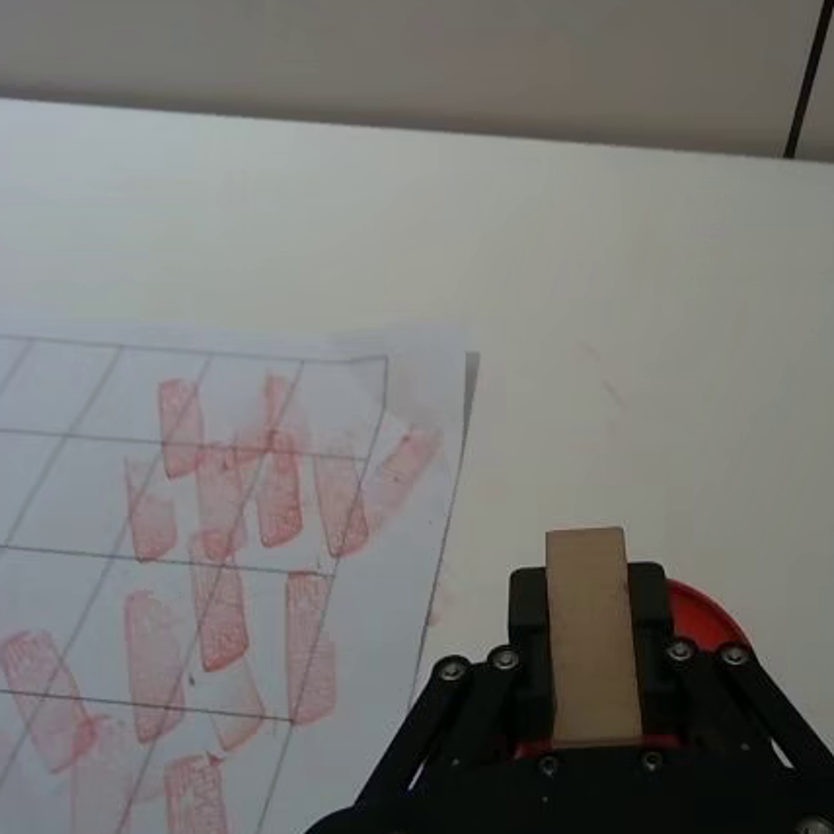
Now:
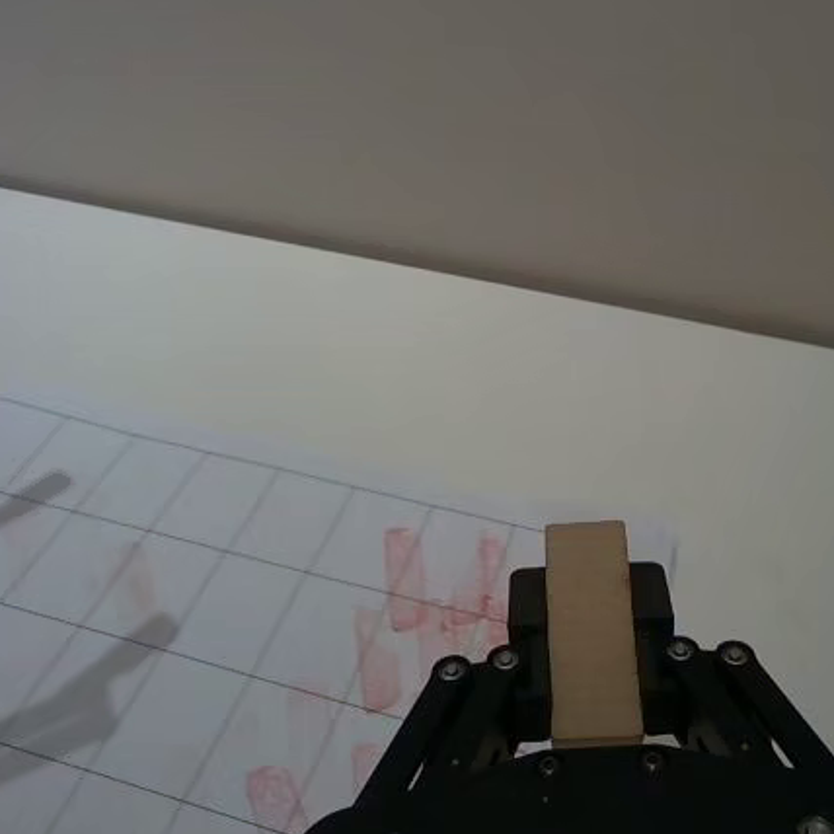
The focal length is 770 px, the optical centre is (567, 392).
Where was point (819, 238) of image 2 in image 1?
[602, 33]
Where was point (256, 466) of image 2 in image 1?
[8, 338]
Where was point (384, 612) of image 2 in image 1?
[158, 462]
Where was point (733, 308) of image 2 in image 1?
[534, 132]
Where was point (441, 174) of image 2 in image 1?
[196, 12]
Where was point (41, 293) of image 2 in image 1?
out of view
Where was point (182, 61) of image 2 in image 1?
out of view
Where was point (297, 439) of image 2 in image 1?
[56, 306]
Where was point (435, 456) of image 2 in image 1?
[213, 305]
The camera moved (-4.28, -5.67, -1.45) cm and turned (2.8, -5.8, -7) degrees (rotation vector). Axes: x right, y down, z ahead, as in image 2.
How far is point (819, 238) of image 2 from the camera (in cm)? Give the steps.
Same point in image 1: (602, 33)
Lens distortion: small
Without the rotation = (602, 33) rotated by (-2.8, 5.8, 7) degrees = (720, 85)
Disparity in y = 85 - 238 = -153 px
Pixels from centre = 85 - 392 = -307 px
Depth = (focal length · move down - pixels from centre · move ahead) / disparity = (770 · (-5.67) - (-307) · (-1.45)) / (-153) = (-4365.9 - 445.15) / (-153) = -4811.05 / (-153) = 31.4 cm
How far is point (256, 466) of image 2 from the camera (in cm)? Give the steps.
Same point in image 1: (8, 338)
Lens distortion: small
Without the rotation = (8, 338) rotated by (-2.8, 5.8, 7) degrees = (129, 319)
Disparity in y = 319 - 466 = -147 px
Pixels from centre = 319 - 392 = -73 px
Depth = (focal length · move down - pixels from centre · move ahead) / disparity = (770 · (-5.67) - (-73) · (-1.45)) / (-147) = (-4365.9 - 105.85) / (-147) = -4471.75 / (-147) = 30.4 cm
